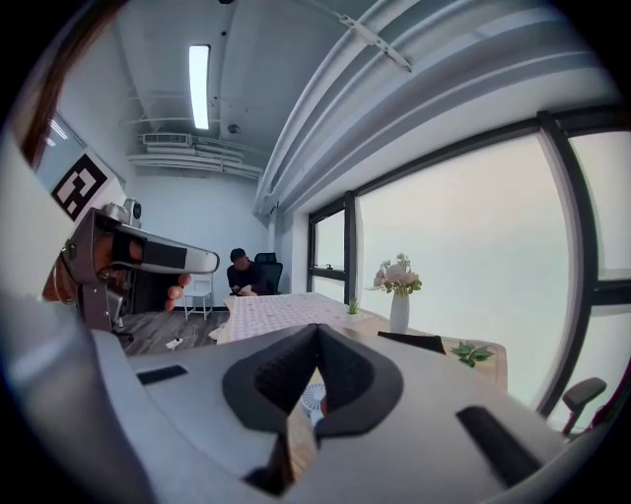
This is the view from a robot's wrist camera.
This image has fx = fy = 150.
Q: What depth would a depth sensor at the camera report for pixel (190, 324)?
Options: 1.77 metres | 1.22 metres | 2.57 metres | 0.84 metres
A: 1.77 metres
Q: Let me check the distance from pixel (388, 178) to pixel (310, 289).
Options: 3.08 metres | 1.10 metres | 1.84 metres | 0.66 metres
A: 1.84 metres
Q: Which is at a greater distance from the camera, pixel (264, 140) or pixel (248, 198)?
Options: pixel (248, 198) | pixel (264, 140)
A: pixel (248, 198)
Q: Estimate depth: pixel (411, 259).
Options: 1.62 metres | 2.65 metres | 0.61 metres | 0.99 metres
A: 0.99 metres
